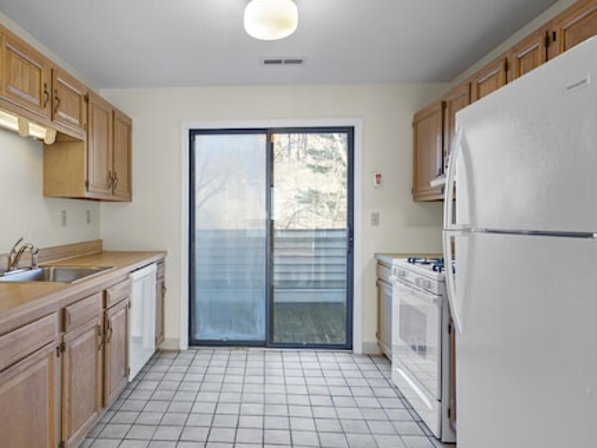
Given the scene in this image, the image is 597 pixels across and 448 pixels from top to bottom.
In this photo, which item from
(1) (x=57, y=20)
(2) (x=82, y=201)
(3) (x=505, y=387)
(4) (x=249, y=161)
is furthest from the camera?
(4) (x=249, y=161)

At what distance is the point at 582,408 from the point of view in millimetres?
1127

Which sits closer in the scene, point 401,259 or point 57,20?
point 57,20

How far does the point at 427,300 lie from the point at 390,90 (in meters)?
2.09

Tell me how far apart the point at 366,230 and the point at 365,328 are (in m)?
0.90

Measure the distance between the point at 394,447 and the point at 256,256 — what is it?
197 centimetres

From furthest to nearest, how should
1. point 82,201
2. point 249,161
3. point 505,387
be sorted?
point 249,161 > point 82,201 > point 505,387

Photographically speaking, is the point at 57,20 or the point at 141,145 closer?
the point at 57,20

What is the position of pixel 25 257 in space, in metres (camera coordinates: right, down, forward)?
(-1.79, 0.22, 2.33)

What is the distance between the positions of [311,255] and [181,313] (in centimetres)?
135

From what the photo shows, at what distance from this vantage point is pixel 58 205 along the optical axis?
276 cm

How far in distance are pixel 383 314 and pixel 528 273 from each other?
2296mm

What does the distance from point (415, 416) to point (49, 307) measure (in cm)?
225

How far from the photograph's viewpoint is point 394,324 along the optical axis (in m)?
3.05

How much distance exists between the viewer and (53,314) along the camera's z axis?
162 centimetres

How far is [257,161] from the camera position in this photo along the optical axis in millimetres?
3713

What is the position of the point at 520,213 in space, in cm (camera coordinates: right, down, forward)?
(67, -3, 133)

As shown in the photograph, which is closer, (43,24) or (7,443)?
(7,443)

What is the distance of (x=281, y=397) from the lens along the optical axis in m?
2.75

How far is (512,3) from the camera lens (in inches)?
94.1

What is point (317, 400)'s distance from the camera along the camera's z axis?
2.75 meters

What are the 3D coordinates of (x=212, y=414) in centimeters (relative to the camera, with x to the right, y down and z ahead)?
(-56, 120, 244)

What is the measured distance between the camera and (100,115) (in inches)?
110
